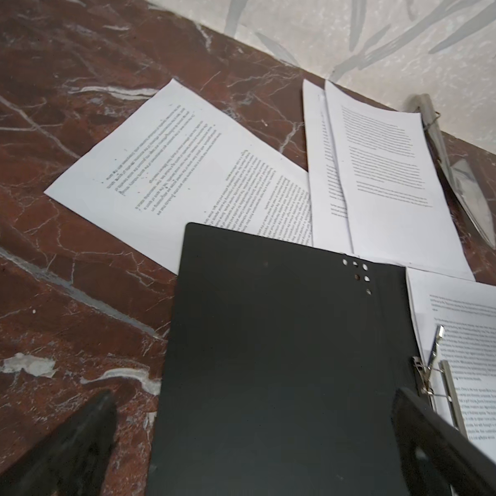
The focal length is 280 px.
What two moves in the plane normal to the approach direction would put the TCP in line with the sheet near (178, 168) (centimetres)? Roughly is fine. Just 8 cm to the left and 2 cm up.
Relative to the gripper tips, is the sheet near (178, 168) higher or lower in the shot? The sheet near (178, 168) is higher in the shot.
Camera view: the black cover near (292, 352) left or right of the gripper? Pretty sure it's right.
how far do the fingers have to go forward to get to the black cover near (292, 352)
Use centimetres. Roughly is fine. Close to 13 cm.
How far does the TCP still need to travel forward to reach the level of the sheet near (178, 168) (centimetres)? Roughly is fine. 25 cm forward.
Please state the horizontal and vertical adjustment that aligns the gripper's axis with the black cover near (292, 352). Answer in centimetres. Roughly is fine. To center the black cover near (292, 352) on the tool axis, the gripper moves 4 cm to the right and 11 cm down.
